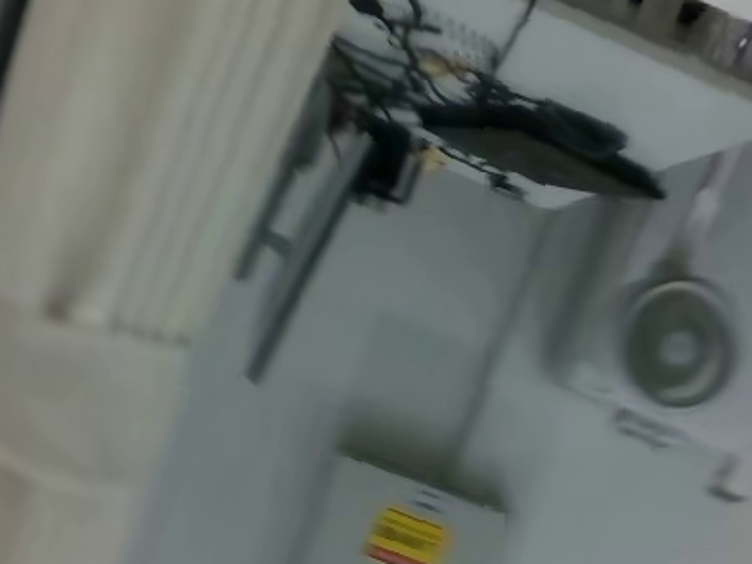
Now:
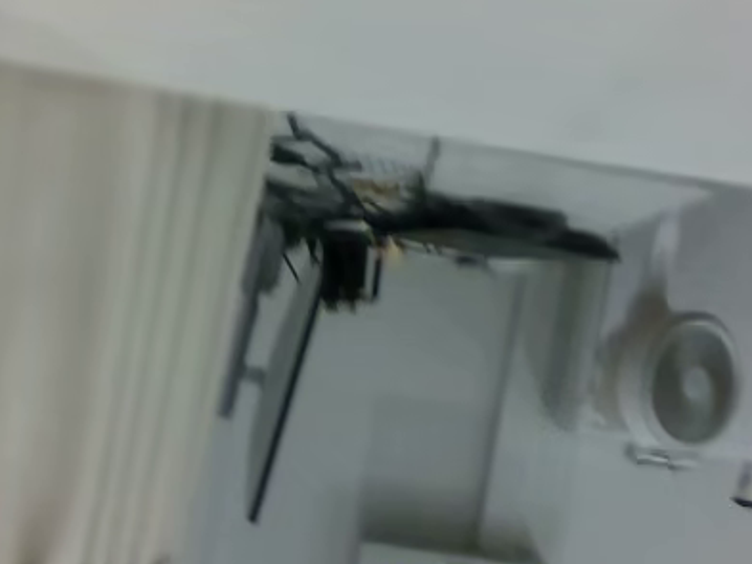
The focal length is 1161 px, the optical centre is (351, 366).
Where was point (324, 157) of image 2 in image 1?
[406, 12]
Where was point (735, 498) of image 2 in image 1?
[713, 486]
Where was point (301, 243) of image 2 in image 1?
[347, 130]
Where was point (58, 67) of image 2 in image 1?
out of view
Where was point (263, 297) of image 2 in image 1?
[297, 172]
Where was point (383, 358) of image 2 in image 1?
[396, 278]
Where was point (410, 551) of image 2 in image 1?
[383, 473]
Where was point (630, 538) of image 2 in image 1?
[600, 502]
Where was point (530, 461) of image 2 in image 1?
[519, 409]
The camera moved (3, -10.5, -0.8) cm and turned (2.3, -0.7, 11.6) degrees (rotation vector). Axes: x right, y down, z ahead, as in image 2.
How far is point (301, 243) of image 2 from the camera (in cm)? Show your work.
In image 1: (347, 130)
Lens distortion: small
Without the rotation = (347, 130) rotated by (-2.3, 0.7, -11.6) degrees = (319, 182)
Parallax in y = 182 - 243 = -61 px
Pixels from centre = 182 - 366 = -184 px
Depth = (focal length × move down - pixels from centre × move ahead) / parallax = (1161 × (-10.5) - (-184) × (-0.8)) / (-61) = (-12190.5 - 147.2) / (-61) = -12337.7 / (-61) = 202.3 cm
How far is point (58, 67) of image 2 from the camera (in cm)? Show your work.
In image 1: out of view, so can't triangulate
Depth ≈ 66.8 cm
